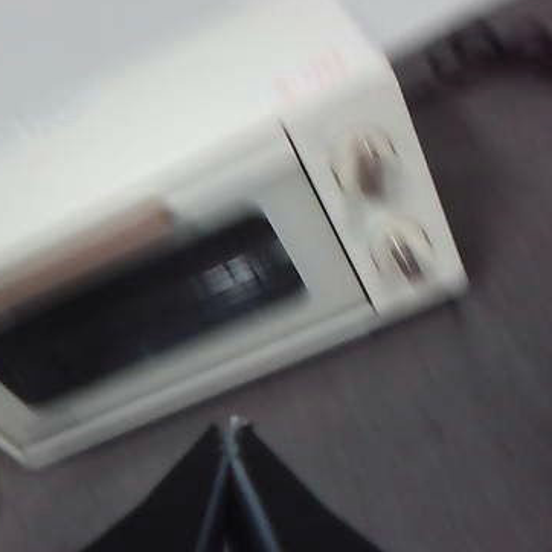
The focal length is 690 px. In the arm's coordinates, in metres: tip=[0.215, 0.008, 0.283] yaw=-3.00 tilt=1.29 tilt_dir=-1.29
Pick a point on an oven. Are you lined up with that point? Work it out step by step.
Oven: pixel (163, 264)
Spot straight below the gripper: below the image
Error right in the image: about -0.101 m
Error up in the image: about 0.262 m
Image right, in the arm's axes = (cos(yaw), sin(yaw)) = (cos(-3.00), sin(-3.00)) = (-0.990, -0.141)
Image up, in the arm's axes = (-sin(yaw), cos(yaw)) = (0.141, -0.990)
Move = error right * image right + error up * image up = -0.101 * (-0.990, -0.141) + 0.262 * (0.141, -0.990) = (0.137, -0.245) m
Target = tip + move = (0.215, 0.008) + (0.137, -0.245) = (0.352, -0.237) m
Length of the move = sqrt(0.137^2 + (-0.245)^2) = 0.281 m
Lined up (within 0.02 m)? 0.281 >= 0.02, so no
